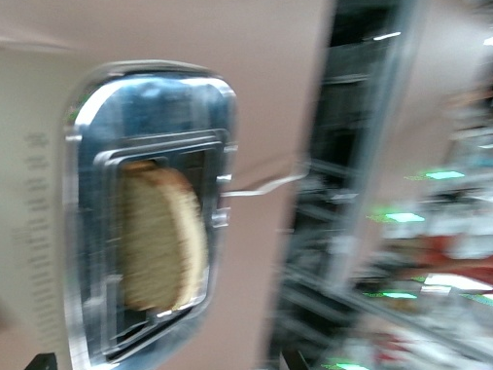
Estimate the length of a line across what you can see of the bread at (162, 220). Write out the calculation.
Real span: about 10.0 cm
Edges: (162, 166), (162, 312)
Span in the image = 312 - 166 = 146 px
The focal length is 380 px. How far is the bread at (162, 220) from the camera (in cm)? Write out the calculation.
Depth = focal length * real span / span in the image = 380 * 10.0 / 146 = 26.0 cm
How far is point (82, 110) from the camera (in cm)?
19.2
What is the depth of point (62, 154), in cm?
19.7
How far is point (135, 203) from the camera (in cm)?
24.1
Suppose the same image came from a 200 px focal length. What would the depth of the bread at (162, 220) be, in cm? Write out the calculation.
Depth = focal length * real span / span in the image = 200 * 10.0 / 146 = 13.7 cm
